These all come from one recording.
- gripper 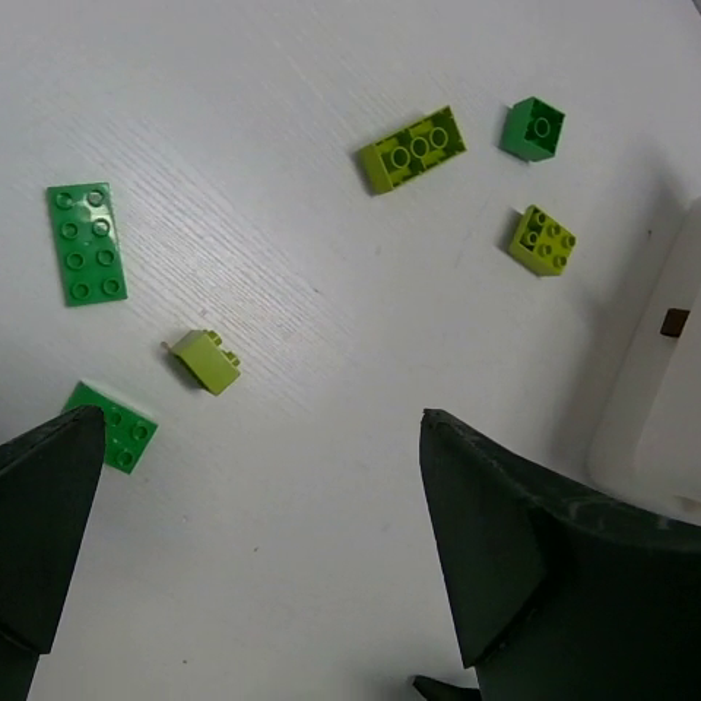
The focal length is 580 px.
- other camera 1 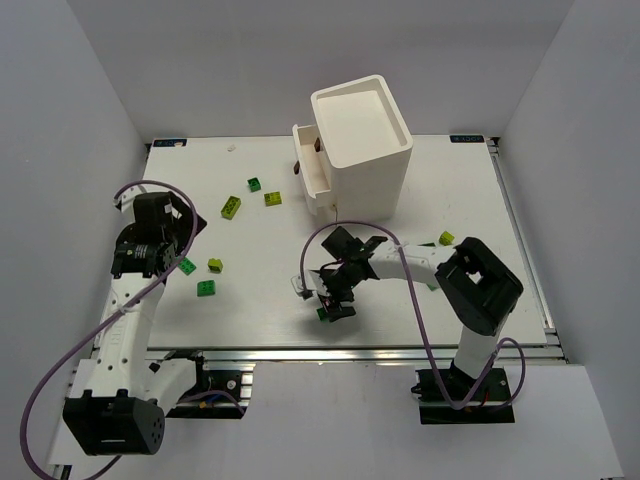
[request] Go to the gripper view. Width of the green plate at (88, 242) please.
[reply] about 3.2 cm
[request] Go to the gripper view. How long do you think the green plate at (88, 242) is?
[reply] about 6.4 cm
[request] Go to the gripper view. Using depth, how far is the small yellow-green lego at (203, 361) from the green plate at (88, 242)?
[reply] about 8.8 cm
